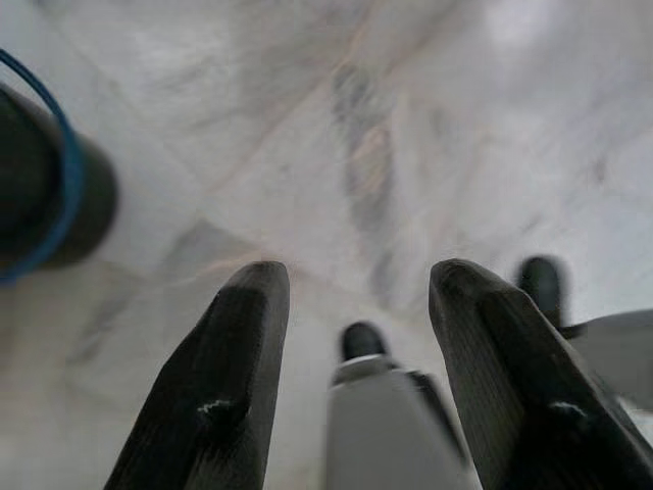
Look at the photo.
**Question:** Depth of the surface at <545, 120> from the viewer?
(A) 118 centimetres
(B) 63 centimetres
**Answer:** (B)

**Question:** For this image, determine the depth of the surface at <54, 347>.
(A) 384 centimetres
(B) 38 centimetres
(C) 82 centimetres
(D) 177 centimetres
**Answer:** (C)

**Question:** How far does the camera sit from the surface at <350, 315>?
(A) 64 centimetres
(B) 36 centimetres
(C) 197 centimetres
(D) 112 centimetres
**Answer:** (A)

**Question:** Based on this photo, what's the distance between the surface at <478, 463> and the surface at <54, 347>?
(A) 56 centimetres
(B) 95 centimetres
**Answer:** (B)

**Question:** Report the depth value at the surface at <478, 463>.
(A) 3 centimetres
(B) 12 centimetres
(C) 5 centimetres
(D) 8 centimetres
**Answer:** (D)

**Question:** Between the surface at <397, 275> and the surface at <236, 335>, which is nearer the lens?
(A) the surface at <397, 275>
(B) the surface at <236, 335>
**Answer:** (B)

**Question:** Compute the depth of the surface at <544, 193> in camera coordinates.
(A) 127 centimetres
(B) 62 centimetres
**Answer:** (B)

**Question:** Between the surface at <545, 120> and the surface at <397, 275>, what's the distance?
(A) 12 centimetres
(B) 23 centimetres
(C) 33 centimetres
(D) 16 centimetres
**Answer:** (C)

